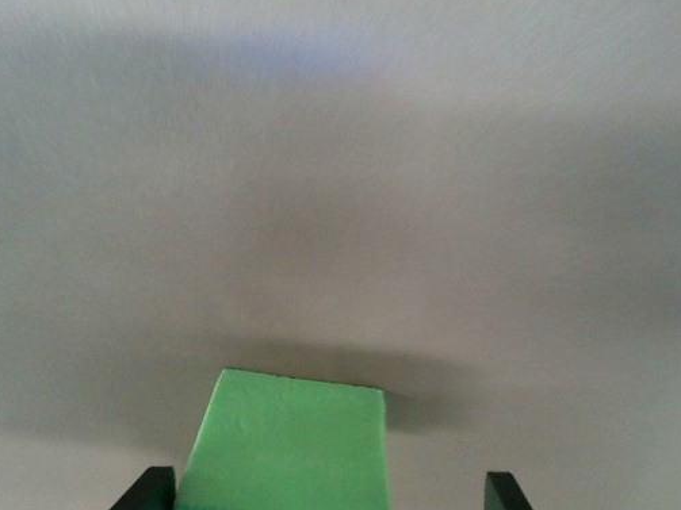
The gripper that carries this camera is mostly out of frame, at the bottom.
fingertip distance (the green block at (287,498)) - 3cm.
